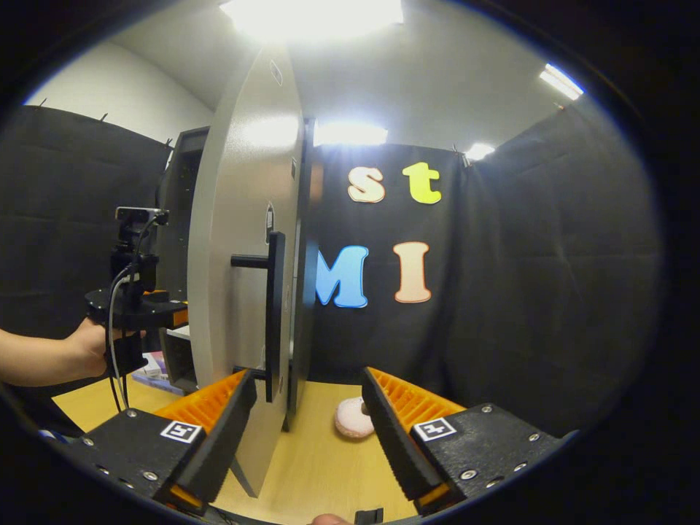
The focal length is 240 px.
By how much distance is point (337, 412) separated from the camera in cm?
52.8

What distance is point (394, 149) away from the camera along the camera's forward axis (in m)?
1.137

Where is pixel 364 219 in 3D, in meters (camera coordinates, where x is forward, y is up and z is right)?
(1.059, 0.221, 0.070)

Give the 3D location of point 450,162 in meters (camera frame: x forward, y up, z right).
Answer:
(1.106, 0.616, 0.582)

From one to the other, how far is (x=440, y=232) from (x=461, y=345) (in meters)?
0.573

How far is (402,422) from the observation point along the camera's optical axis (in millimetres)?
80

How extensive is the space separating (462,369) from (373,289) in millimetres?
563

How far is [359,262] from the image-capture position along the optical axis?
1006 millimetres

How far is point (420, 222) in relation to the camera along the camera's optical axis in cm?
104.9

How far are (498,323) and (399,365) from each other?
0.468 meters

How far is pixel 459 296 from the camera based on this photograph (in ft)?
3.127

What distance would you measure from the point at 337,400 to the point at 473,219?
40.10 inches

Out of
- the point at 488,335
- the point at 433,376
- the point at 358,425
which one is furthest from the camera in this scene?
the point at 433,376

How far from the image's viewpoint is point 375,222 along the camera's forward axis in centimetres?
105.5

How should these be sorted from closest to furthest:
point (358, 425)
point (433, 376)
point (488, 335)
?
point (358, 425)
point (488, 335)
point (433, 376)

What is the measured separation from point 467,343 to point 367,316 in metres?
0.459

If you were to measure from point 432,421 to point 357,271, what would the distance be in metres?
0.925

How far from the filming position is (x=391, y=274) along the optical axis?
3.278 feet

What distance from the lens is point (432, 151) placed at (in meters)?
1.130

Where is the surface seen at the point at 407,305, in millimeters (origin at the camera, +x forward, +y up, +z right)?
(968, -203, 254)

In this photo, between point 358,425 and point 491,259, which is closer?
point 358,425

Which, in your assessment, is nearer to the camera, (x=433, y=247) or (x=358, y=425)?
(x=358, y=425)

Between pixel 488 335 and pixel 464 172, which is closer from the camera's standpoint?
pixel 488 335
